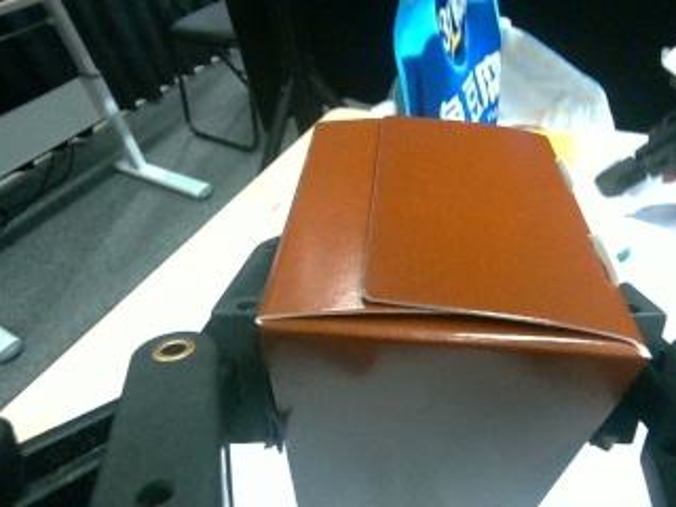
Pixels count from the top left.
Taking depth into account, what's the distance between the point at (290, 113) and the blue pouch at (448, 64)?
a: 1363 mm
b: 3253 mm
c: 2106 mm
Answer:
a
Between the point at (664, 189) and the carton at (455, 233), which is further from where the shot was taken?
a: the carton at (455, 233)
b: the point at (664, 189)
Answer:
b
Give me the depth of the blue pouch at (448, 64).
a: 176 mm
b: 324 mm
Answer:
b
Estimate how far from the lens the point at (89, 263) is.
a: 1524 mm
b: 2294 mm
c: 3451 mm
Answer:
a
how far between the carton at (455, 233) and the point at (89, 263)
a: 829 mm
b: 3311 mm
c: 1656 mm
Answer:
c
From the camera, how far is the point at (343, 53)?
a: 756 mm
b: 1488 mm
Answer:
b
